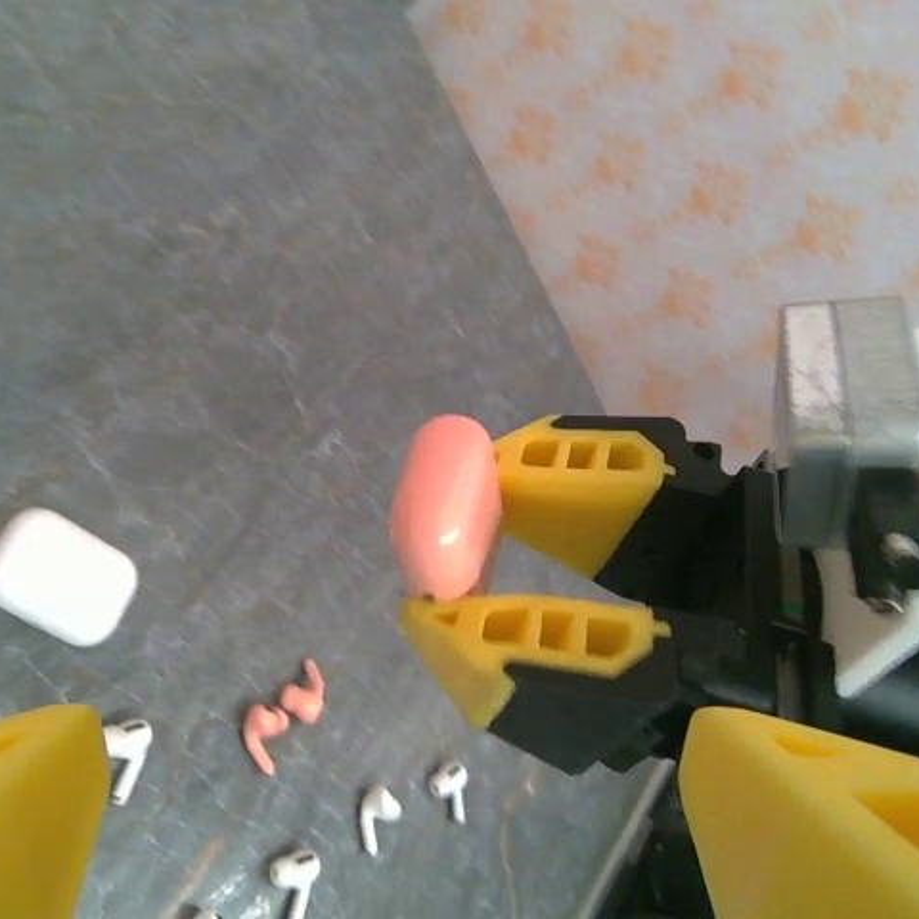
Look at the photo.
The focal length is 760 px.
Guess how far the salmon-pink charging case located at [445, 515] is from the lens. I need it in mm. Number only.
183
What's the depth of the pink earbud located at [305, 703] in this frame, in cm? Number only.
37.7
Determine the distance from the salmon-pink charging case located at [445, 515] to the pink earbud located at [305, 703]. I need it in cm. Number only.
22.8
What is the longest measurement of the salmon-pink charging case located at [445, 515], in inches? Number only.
1.8
